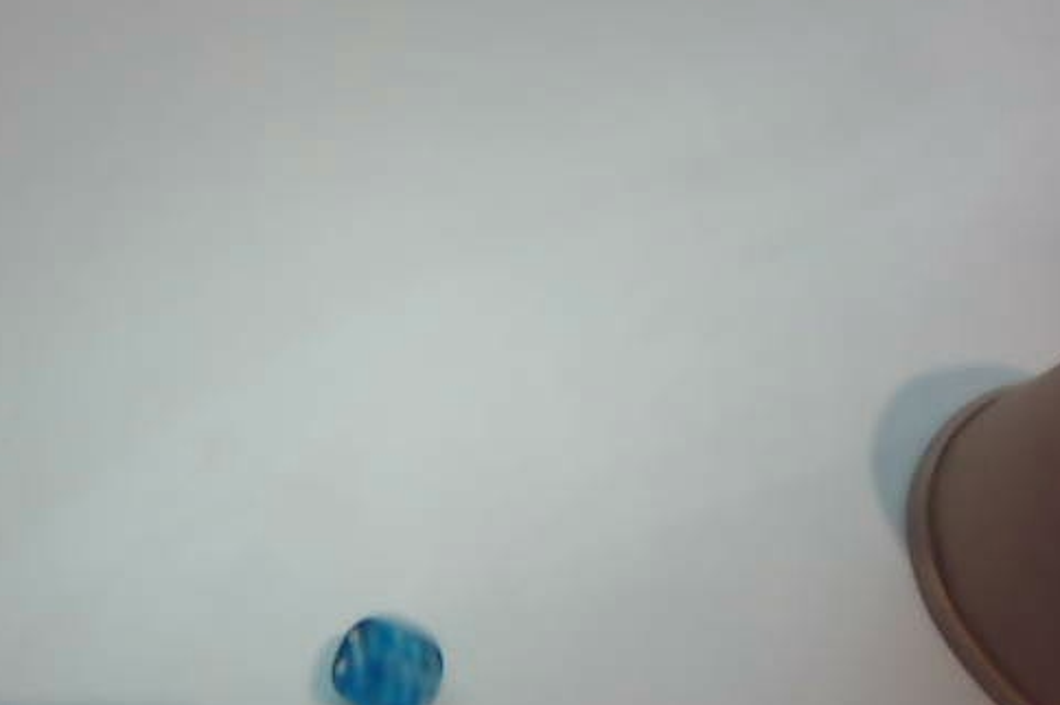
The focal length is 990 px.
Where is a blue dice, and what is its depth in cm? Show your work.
Position in the image: (386, 666)
Edges: (339, 646), (437, 695)
Apparent size = √((437 − 339)² + (695 − 646)²) = 110 px
Real size ≈ 1.7 cm
Depth = focal length × real size ÷ apparent size = 990 × 1.7 ÷ 110 = 15.3 cm
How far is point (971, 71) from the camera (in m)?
0.233
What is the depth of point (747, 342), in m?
0.192
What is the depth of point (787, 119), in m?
0.221
